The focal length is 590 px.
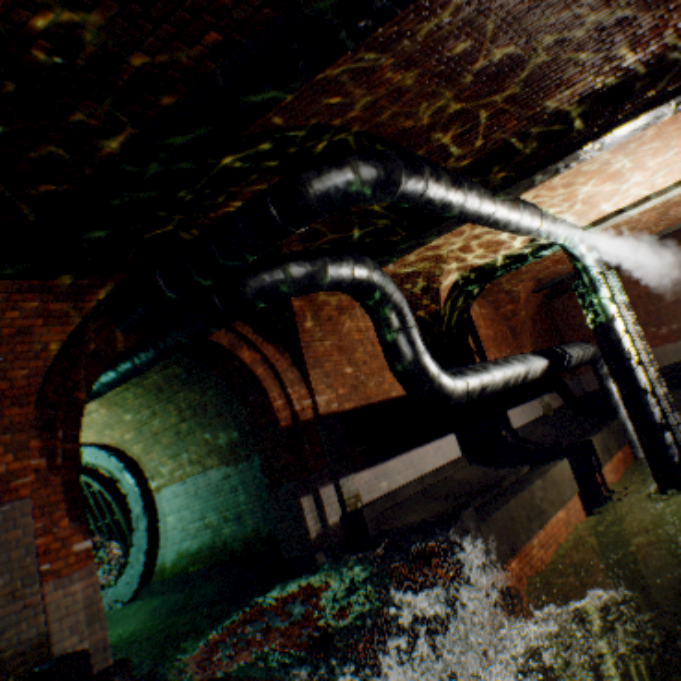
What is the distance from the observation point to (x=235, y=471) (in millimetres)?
11792

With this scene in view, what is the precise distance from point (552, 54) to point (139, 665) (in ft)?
32.8

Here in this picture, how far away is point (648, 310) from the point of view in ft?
66.0

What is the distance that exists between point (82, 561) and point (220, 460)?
471cm

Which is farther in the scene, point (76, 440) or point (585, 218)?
point (585, 218)

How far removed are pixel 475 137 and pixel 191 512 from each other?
9.21 m

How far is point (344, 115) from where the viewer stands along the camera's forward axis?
5.74 meters

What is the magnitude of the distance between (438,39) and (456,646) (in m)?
7.06

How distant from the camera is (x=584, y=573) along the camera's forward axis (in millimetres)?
11124

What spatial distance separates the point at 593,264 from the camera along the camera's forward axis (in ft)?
39.1

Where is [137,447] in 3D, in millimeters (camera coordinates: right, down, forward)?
(-4033, 2076, 13374)

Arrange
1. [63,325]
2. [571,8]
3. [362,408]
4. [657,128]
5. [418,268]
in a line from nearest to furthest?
[571,8] < [63,325] < [657,128] < [362,408] < [418,268]

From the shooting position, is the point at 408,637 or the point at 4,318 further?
the point at 408,637

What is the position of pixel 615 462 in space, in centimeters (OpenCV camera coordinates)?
(703, 307, 1469)

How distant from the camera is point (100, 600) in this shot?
7.36 m

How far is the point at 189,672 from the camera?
759cm

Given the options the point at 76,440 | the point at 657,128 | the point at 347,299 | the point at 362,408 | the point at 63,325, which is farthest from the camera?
the point at 362,408

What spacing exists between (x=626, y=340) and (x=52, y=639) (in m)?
10.3

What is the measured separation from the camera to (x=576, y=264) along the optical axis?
39.8 feet

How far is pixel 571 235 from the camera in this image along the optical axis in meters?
11.4

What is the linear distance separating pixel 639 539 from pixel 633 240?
788cm

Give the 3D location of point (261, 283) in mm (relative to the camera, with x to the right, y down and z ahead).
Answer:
(-951, -762, 7658)

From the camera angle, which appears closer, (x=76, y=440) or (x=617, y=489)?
(x=76, y=440)
